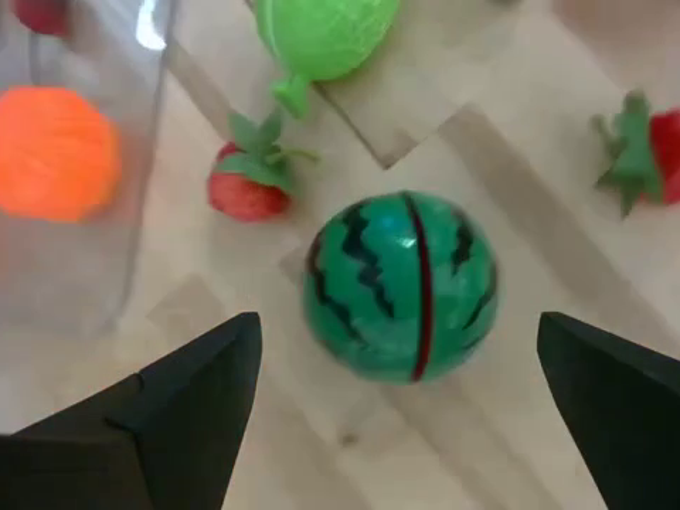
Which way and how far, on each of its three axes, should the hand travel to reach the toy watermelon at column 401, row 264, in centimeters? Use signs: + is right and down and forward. -0.2, -0.8, +2.0
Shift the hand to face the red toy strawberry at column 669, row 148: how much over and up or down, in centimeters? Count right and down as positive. +8.6, -3.5
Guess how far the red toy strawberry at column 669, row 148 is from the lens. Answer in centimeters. 14.7
